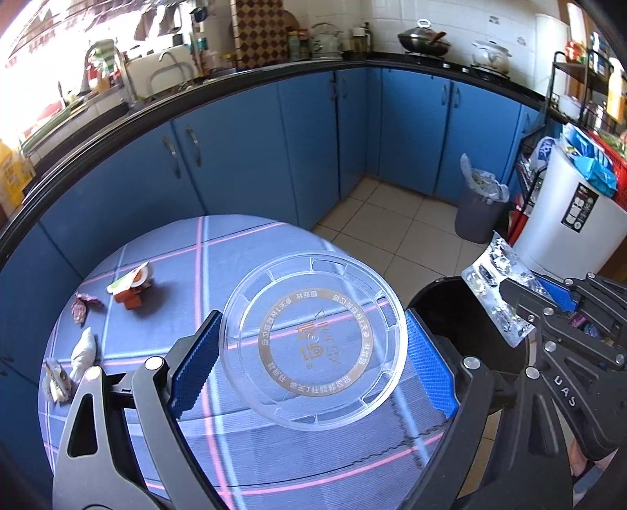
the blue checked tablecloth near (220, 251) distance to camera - 314 millimeters.
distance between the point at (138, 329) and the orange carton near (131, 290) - 50 millimeters.
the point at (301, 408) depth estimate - 96 millimeters.
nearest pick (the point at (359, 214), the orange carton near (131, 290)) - The orange carton near (131, 290).
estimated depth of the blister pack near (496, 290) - 140 millimeters.
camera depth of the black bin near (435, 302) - 373 millimeters.
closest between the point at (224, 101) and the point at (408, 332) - The point at (408, 332).
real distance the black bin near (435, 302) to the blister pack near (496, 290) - 251 millimeters.
